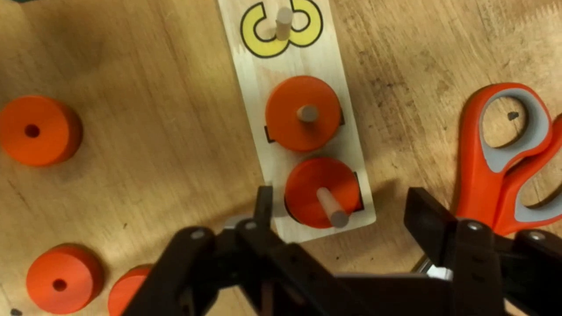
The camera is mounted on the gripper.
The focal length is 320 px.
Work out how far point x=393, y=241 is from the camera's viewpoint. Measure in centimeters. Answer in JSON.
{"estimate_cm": 18.7}

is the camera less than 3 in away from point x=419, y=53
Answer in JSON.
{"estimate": false}

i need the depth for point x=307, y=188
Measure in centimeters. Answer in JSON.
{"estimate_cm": 16.2}

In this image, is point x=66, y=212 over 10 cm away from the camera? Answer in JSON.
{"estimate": true}

